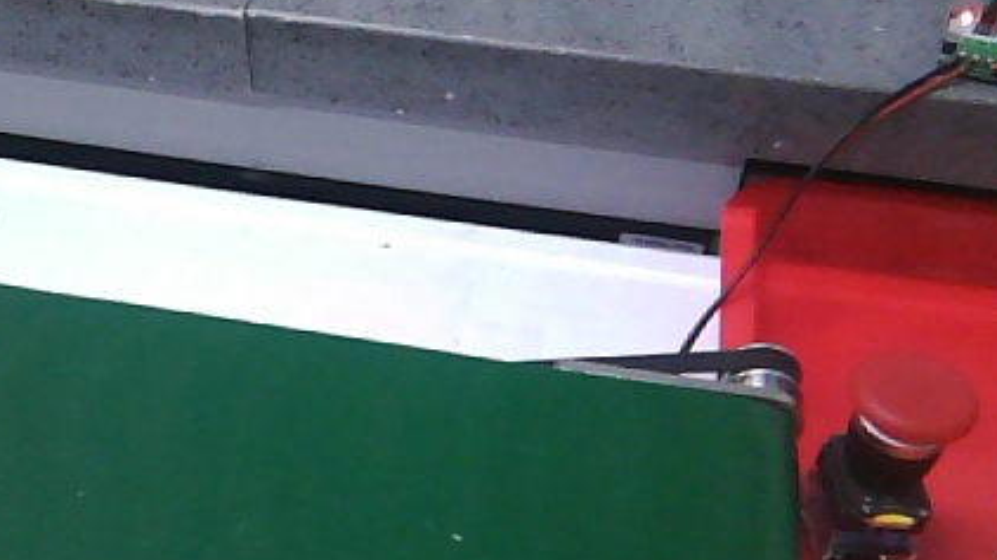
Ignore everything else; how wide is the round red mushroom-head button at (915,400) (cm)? I'd say 3.6 centimeters.
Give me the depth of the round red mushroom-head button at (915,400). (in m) It's roughly 0.360 meters from the lens.
